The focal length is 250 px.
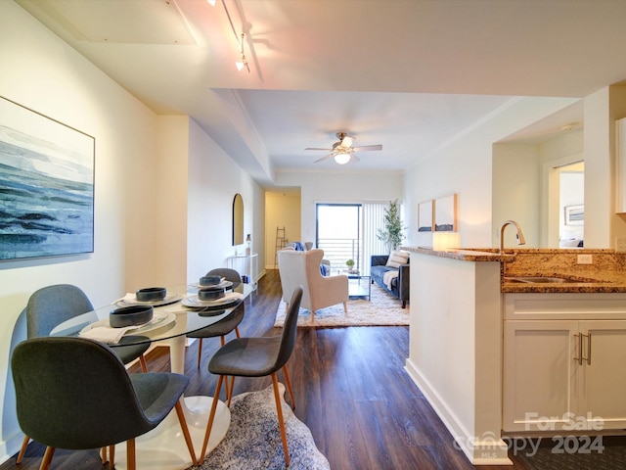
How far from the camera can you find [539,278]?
1.89m

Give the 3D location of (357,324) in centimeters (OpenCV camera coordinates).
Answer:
(59, 118, 329)

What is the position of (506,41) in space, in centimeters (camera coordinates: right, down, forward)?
(122, -122, 158)

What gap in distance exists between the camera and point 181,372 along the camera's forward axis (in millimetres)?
1605

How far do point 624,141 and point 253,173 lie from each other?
16.0ft

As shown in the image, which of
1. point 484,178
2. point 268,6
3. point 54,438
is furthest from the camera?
point 484,178

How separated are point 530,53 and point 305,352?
3014 mm

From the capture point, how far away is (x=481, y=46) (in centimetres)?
161

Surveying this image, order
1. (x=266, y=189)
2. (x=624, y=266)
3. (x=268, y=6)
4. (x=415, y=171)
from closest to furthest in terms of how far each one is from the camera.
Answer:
1. (x=268, y=6)
2. (x=624, y=266)
3. (x=415, y=171)
4. (x=266, y=189)

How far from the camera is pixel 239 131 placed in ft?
9.92

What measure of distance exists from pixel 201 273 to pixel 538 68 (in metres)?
3.66

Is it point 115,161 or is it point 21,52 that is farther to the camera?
point 115,161

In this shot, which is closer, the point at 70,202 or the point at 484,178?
the point at 70,202

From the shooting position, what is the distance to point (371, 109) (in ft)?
10.2

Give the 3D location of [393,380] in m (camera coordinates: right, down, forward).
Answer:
(0.68, 1.22, 2.10)

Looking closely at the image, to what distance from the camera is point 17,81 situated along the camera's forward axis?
138 cm

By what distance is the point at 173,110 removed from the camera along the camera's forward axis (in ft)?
8.23

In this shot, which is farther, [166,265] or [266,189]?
[266,189]

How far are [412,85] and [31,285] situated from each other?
2953mm

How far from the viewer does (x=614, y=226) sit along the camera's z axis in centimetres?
202

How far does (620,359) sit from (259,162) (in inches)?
173

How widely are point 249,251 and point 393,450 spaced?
4.19 m

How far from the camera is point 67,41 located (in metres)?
1.64
